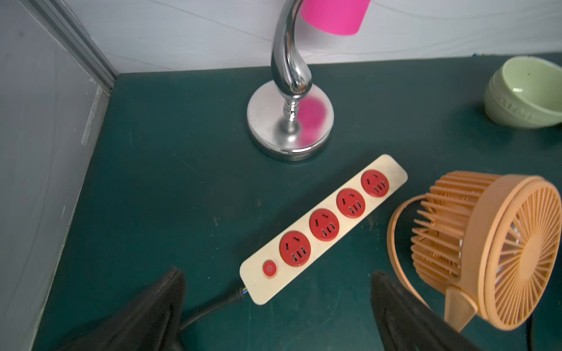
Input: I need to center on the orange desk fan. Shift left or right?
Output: Right!
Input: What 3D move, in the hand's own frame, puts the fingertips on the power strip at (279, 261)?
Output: Right: 2 mm, down: 97 mm and forward: 91 mm.
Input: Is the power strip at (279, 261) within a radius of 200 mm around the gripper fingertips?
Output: Yes.
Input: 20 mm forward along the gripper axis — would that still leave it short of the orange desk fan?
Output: Yes.
